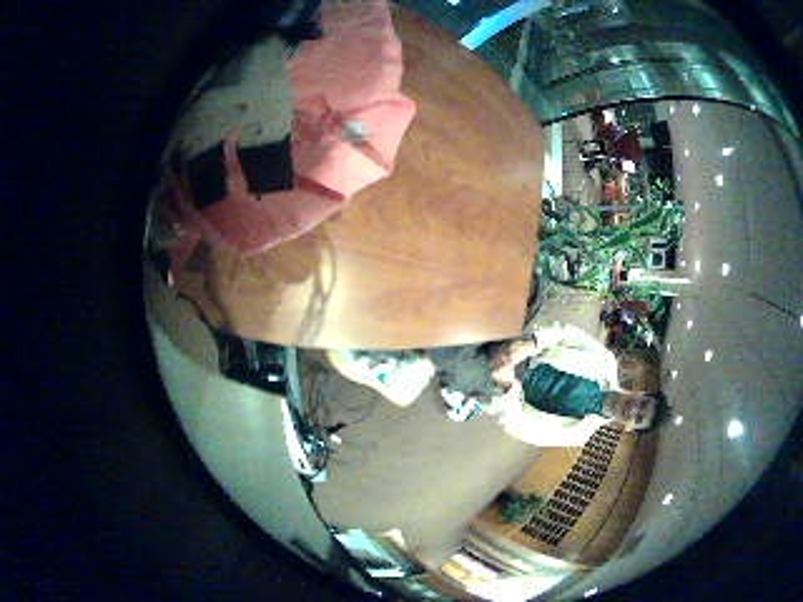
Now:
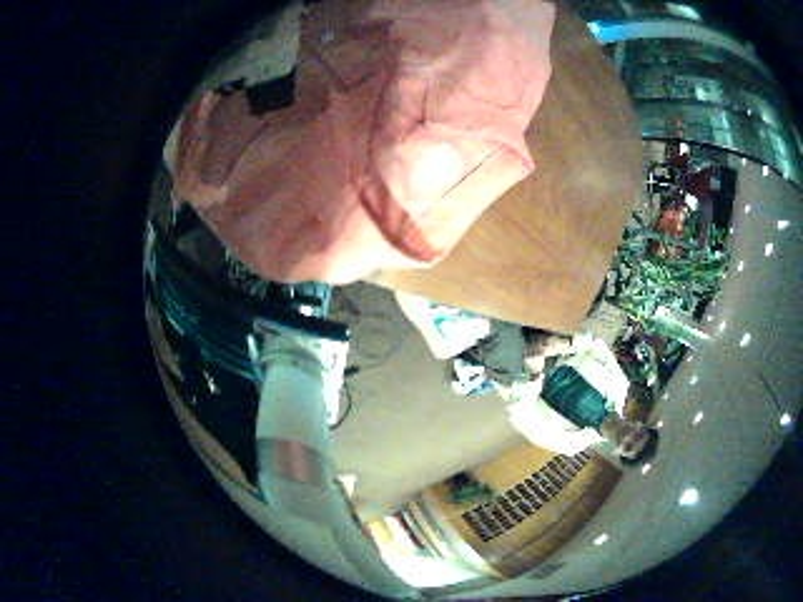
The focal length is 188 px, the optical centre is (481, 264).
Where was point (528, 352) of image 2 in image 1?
[491, 367]
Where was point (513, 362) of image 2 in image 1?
[481, 381]
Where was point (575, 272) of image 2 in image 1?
[482, 277]
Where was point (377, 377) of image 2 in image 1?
[371, 428]
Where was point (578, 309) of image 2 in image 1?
[511, 310]
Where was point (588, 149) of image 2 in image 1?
[451, 153]
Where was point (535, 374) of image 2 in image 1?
[507, 386]
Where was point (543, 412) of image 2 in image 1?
[535, 417]
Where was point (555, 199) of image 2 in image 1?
[418, 217]
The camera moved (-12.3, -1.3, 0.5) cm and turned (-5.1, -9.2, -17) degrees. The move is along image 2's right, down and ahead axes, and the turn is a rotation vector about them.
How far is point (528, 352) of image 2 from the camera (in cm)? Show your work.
In image 1: (491, 367)
Lens distortion: small
With the camera's turn undone = (491, 367) rotated by (5.1, 9.2, 17) degrees = (493, 350)
Shift in x = 493 − 528 = -35 px
Pixels from centre = 493 − 481 = 12 px
Depth = (focal length × move right − pixels from centre × move ahead) ÷ shift = (188 × (-12.3) − 12 × 0.5) ÷ (-35) = (-2312.4 − 6) ÷ (-35) = -2318.4 ÷ (-35) = 66.2 cm
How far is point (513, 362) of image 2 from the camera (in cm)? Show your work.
In image 1: (481, 381)
Lens distortion: too large to triangulate
Depth by eye ≈ 63.4 cm
